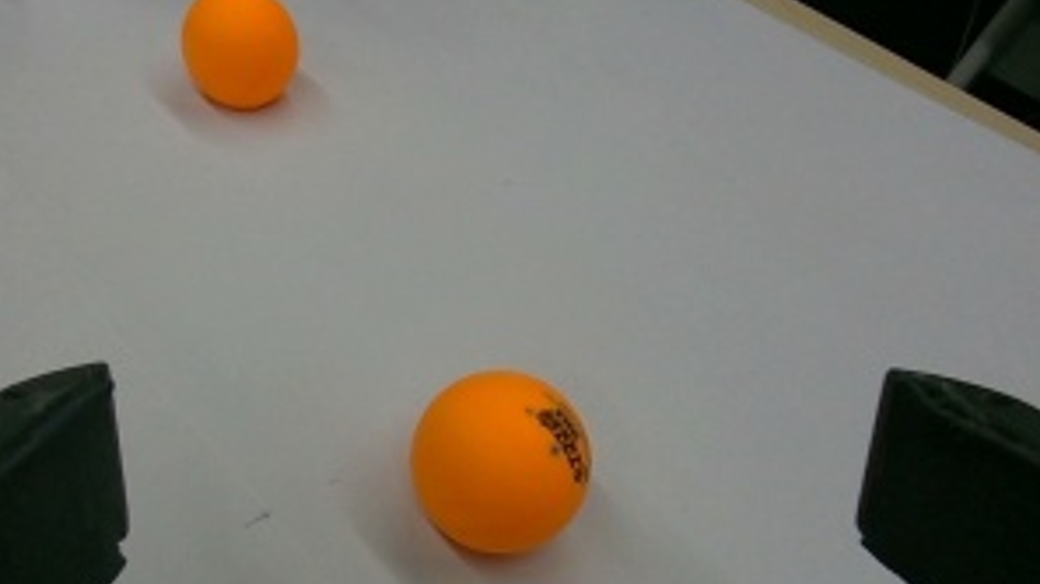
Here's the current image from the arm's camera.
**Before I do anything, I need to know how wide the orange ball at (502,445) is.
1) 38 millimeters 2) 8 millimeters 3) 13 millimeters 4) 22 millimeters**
1)

